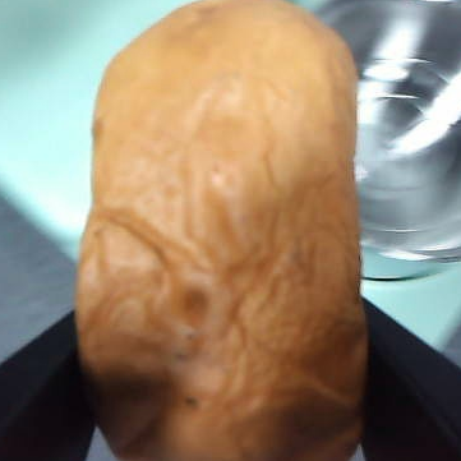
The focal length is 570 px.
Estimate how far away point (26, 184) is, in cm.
33.3
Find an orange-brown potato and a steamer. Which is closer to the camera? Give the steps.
Orange-brown potato: pixel (226, 248), depth ≈ 7.9 cm
Steamer: pixel (453, 119), depth ≈ 34.0 cm
Comparison: 7.9 < 34.0
Answer: orange-brown potato
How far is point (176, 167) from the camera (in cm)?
8.2
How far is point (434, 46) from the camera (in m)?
0.32
